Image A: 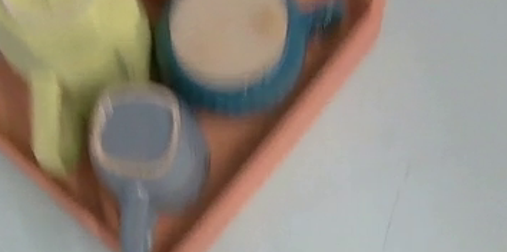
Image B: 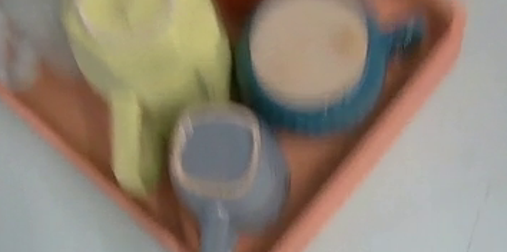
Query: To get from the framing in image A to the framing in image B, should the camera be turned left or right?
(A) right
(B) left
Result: (B)
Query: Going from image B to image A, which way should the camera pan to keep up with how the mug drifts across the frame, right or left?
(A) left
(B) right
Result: (A)
